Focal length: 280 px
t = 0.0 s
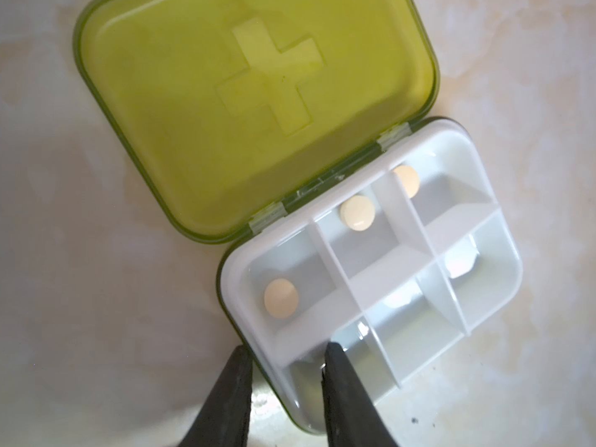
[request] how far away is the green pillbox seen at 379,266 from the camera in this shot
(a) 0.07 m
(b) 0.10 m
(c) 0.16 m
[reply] b
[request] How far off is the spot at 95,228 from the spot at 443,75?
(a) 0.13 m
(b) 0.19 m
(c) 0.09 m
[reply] a
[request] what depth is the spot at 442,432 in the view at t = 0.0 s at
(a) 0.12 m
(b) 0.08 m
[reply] a
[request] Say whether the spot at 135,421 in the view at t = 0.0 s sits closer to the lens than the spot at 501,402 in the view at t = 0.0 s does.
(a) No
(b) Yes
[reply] b
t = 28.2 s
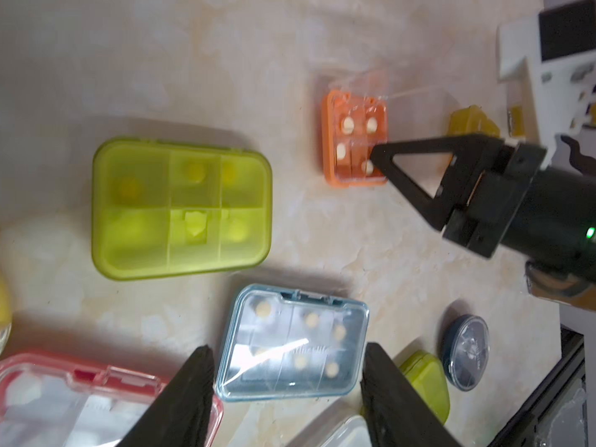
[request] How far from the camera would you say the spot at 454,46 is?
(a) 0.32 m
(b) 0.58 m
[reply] a
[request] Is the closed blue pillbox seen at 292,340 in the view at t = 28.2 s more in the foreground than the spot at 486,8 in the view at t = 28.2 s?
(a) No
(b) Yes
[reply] b
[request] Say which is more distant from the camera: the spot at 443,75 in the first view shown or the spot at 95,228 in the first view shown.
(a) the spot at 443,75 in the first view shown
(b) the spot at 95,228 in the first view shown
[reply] a
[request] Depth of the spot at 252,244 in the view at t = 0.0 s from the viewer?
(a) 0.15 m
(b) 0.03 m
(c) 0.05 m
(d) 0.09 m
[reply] d
